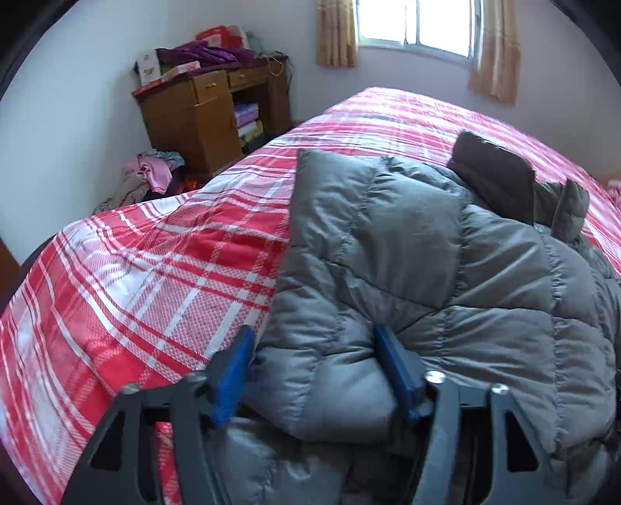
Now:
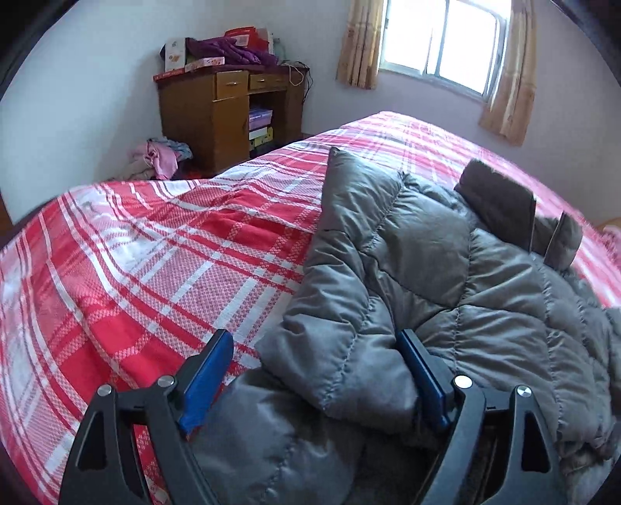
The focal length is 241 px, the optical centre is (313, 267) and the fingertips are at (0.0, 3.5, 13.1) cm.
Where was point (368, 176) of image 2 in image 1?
[333, 172]
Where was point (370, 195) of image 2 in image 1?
[336, 193]
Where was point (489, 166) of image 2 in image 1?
[481, 136]
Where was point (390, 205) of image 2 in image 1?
[364, 195]
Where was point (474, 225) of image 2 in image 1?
[469, 203]
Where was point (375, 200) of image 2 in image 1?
[344, 196]
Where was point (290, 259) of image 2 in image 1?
[272, 276]
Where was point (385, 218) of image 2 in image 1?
[359, 213]
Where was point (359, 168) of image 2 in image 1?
[323, 166]
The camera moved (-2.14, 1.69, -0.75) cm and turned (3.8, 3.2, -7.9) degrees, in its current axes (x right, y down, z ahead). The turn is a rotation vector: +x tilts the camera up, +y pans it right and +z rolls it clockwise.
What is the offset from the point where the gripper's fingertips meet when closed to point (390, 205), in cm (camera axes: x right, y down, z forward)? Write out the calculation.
Same point in image 1: (364, 195)
Lens distortion: small
Corrected for the turn = (364, 195) rotated by (-3.8, -3.2, 7.9) degrees = (357, 219)
Shift in x = 357 - 390 = -33 px
Pixels from centre = 357 - 313 = 44 px
Depth = (focal length * move right - pixels from centre * move ahead) / shift = (241 * (-2.14) - 44 * (-0.75)) / (-33) = (-515.74 - (-33)) / (-33) = -482.74 / (-33) = 14.6 cm
Right of the camera ≈ 4.9 cm
Down from the camera ≈ -4.0 cm
Offset = (right, down, depth) - fingertips = (4.9, -4.0, 14.6) - (0.0, 3.5, 13.1) = (4.9, -7.5, 1.5) cm
Is that point where the fingertips would close? no
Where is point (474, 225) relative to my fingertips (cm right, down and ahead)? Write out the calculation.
Same point in image 1: (469, 203)
Lens distortion: too large to triangulate
Depth by eye ≈ 18.2 cm
Right of the camera ≈ 14.7 cm
Down from the camera ≈ -3.8 cm
Offset = (right, down, depth) - fingertips = (14.7, -3.8, 18.2) - (0.0, 3.5, 13.1) = (14.7, -7.3, 5.1) cm
Is that point where the fingertips would close? no
